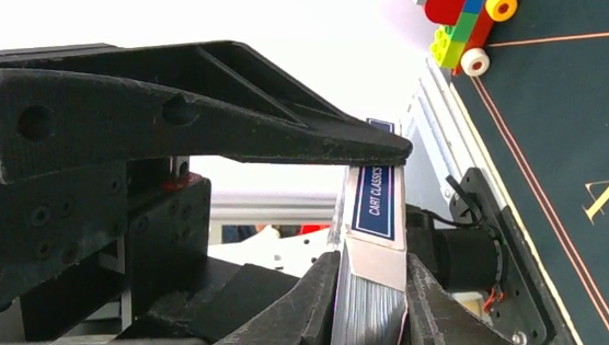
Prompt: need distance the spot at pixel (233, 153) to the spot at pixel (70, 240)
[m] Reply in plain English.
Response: The direct distance between the spot at pixel (233, 153) and the spot at pixel (70, 240) works out to 0.052 metres.

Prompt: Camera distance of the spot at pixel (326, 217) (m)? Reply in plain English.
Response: The spot at pixel (326, 217) has a depth from the camera of 0.763 metres.

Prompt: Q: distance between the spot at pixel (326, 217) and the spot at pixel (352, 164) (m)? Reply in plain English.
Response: As the crow flies, the spot at pixel (326, 217) to the spot at pixel (352, 164) is 0.612 metres.

